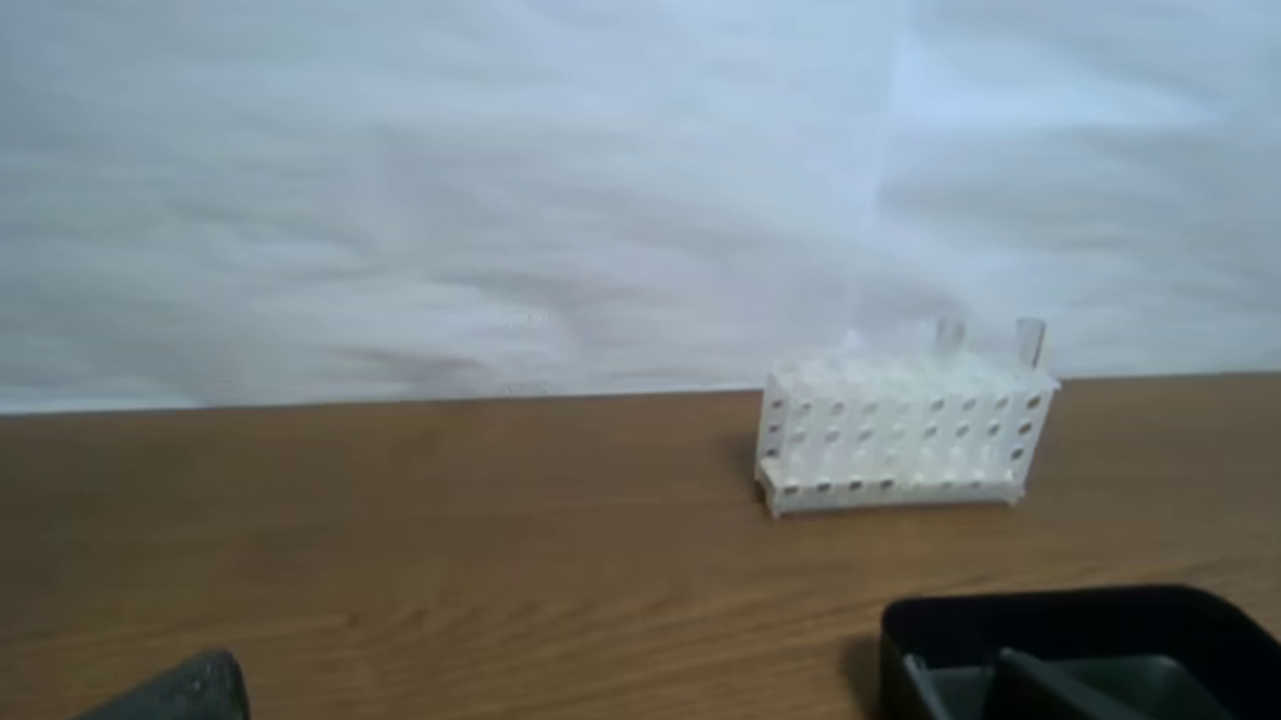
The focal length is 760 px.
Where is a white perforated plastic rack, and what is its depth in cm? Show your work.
Location: (886, 429)
Edge pixels: (759, 424), (1050, 407)
Size in pixels = √((1050 − 759)² + (424 − 407)²) = 291 px
Physical size ≈ 19.1 cm
Depth = focal length × physical size / size in pixels = 760 × 19.1 / 291 = 49.9 cm
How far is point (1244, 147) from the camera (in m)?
0.61
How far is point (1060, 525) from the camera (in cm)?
50.1
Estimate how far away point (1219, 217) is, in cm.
64.4
